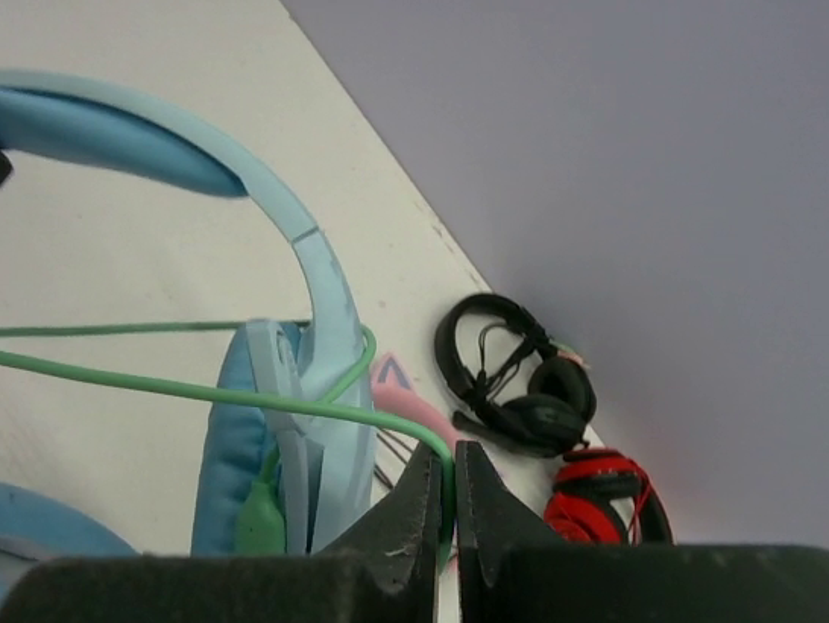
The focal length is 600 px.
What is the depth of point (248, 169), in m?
0.169
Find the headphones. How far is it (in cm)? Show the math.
Location: (542, 421)
Edge pixels: (442, 319), (571, 448)
Span in the image = √((571 - 442)² + (448 - 319)²) = 182 px
True span ≈ 18.9 cm
Depth = focal length × true span / span in the image = 600 × 18.9 / 182 = 62.3 cm
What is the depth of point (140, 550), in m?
0.406
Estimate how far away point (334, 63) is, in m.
0.733
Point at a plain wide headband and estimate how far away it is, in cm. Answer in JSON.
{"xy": [67, 117], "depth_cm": 15.8}
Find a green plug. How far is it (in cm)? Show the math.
Location: (261, 534)
Edge pixels: (237, 517), (283, 517)
Span in the image = 283 - 237 = 46 px
True span ≈ 1.4 cm
Depth = focal length × true span / span in the image = 600 × 1.4 / 46 = 18.3 cm
